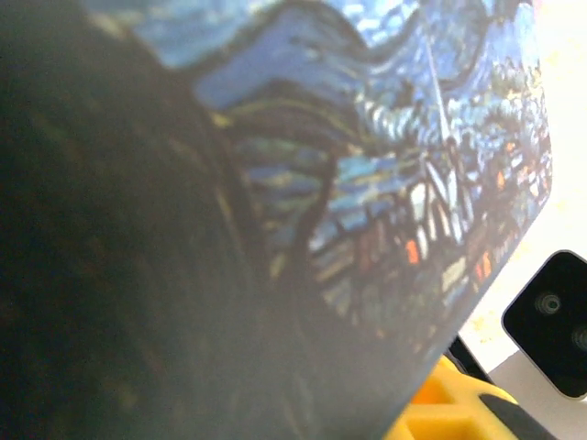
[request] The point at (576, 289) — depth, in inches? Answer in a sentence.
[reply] The point at (576, 289) sits about 5.1 inches away.
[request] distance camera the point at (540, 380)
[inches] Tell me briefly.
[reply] Roughly 5.6 inches from the viewpoint.
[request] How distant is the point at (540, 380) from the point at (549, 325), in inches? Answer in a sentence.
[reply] That's roughly 1.0 inches.
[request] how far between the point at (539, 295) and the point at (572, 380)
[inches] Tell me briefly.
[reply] 1.2 inches
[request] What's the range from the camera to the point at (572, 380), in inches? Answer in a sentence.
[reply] The camera is 5.0 inches from the point at (572, 380).
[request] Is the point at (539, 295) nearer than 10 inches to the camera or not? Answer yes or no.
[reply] Yes.
